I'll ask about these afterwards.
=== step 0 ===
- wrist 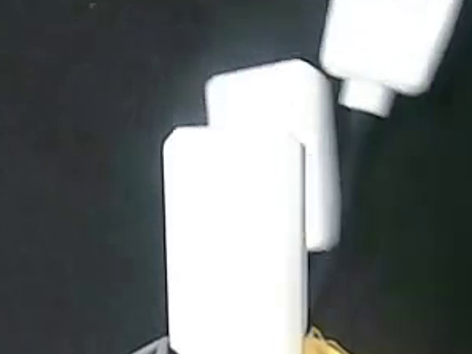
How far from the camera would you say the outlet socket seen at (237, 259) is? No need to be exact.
12 centimetres

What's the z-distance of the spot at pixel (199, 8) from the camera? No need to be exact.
22 centimetres

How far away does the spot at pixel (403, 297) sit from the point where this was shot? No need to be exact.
21 centimetres

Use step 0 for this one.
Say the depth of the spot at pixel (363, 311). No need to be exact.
21 centimetres

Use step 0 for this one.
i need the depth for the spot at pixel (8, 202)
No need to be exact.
23 centimetres

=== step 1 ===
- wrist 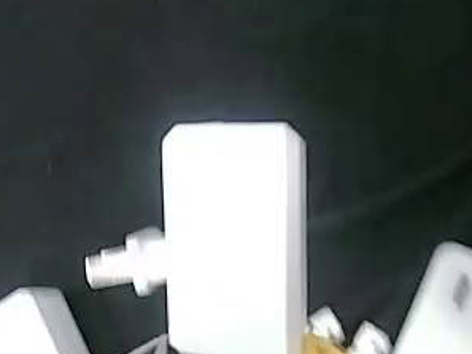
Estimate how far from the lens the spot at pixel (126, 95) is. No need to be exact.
25 centimetres

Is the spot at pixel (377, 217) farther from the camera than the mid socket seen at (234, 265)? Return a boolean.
True

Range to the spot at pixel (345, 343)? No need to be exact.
20 centimetres

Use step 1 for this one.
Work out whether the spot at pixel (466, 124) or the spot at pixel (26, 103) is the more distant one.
The spot at pixel (26, 103)

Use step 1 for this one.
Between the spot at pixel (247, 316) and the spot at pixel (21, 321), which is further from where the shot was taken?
The spot at pixel (21, 321)

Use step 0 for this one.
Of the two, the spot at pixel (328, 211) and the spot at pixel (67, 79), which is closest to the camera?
The spot at pixel (328, 211)

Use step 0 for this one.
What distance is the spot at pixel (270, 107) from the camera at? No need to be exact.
19 centimetres

